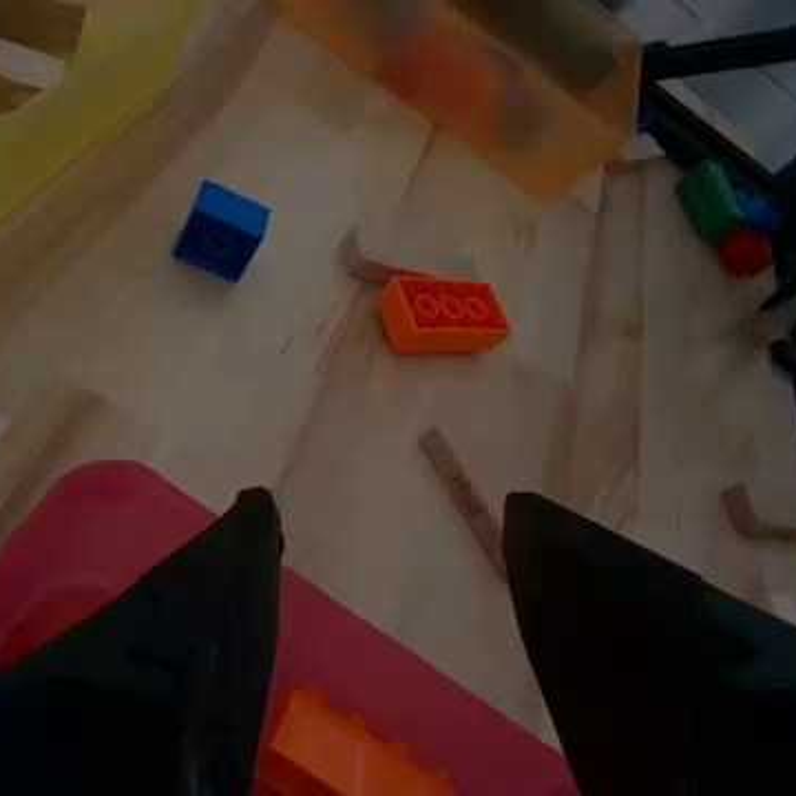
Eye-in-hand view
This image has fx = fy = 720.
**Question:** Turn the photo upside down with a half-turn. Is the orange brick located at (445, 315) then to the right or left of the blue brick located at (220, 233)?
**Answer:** left

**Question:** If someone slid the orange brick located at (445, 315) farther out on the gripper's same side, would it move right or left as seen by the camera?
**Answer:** right

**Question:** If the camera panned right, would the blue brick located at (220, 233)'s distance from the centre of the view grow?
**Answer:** yes

